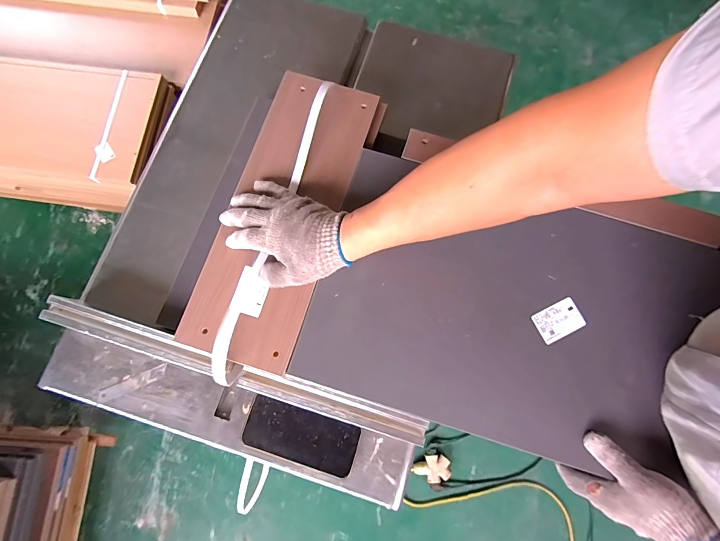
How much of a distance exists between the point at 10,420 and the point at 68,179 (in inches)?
33.98

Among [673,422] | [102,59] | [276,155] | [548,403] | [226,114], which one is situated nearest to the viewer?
[673,422]

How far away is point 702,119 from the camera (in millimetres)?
189

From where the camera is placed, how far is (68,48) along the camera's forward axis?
1.333 meters

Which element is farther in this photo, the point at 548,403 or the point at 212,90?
the point at 212,90

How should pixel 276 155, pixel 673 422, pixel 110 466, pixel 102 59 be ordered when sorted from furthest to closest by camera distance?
pixel 102 59 → pixel 110 466 → pixel 276 155 → pixel 673 422

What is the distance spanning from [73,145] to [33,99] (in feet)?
0.679

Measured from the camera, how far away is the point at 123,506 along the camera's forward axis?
3.775 feet

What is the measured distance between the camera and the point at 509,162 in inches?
11.15

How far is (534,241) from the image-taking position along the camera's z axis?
486mm

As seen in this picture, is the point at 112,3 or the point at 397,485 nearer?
the point at 397,485

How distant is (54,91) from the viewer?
1.132m

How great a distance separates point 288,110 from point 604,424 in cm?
60.0

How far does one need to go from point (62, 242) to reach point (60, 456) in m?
0.802

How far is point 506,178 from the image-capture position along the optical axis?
0.290m

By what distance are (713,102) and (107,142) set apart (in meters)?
1.382

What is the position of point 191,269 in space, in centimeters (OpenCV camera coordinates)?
(-25.8, -0.1, 54.3)

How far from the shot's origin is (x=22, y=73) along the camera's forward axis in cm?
113.9

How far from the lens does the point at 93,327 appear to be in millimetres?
480

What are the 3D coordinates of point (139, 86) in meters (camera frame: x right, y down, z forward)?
(-0.736, -0.613, 1.181)

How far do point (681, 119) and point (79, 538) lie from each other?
1635 millimetres

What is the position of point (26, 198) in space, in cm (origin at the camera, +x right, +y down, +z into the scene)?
(-126.6, -27.5, 134.7)

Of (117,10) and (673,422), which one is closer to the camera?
(673,422)
